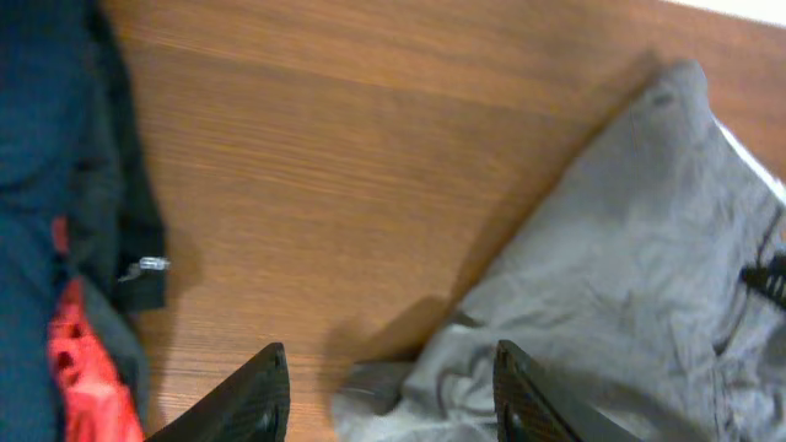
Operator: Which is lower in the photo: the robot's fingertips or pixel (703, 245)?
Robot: the robot's fingertips
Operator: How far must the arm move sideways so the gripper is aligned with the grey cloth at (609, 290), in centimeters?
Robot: right: 20.3 cm
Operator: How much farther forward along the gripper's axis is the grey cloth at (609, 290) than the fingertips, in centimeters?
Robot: 23.7 cm
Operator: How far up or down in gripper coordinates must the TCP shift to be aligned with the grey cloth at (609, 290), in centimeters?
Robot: down: 15.0 cm
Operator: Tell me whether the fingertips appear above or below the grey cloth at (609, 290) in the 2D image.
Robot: below
